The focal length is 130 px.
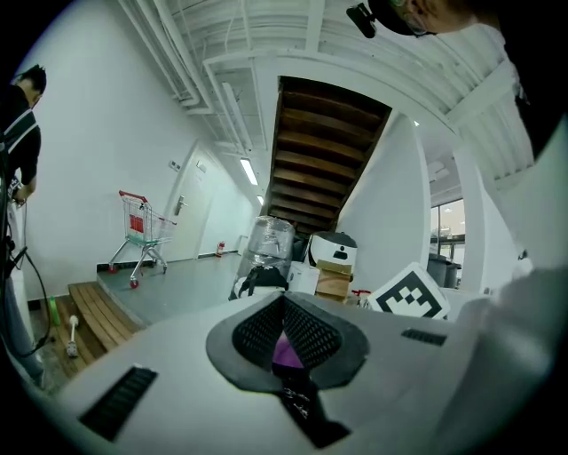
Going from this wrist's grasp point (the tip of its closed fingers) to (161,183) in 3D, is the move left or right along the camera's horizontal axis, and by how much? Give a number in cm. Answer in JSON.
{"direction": "left", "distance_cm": 166.2}

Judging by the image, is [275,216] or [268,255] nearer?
[268,255]

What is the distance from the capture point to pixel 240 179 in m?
3.833

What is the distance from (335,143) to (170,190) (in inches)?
93.53

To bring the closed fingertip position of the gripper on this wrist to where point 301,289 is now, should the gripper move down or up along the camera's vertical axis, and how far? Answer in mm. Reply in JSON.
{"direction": "down", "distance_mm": 459}

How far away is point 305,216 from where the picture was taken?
2.549 meters

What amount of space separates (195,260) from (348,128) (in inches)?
134.80

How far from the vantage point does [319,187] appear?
76.09 inches

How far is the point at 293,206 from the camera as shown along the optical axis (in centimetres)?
235.5

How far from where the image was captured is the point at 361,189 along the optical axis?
183.8 centimetres

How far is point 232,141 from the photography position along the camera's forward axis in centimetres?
205.8

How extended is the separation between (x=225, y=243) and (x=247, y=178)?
6.870 feet

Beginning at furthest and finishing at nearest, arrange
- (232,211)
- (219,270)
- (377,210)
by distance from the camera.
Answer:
(232,211), (219,270), (377,210)

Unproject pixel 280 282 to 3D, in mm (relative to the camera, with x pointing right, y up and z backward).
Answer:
(-33, -481, -1104)

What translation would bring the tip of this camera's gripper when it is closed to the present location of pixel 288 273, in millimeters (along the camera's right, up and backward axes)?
(42, -417, -1188)

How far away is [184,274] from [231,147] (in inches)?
97.84

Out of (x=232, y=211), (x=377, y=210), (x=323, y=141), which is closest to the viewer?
(x=377, y=210)

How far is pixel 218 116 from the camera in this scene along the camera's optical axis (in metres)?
1.489

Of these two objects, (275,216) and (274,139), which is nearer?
(274,139)

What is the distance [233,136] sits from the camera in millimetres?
1970

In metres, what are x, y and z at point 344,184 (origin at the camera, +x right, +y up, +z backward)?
(0.942, 0.648, -1.924)

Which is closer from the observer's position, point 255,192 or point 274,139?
point 274,139

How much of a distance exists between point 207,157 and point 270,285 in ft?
8.201

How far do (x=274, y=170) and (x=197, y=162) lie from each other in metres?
1.393

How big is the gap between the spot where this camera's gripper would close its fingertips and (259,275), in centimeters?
100.8

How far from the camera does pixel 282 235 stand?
4.836ft

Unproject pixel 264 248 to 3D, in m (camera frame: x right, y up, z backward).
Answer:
(-0.212, -0.237, -1.413)
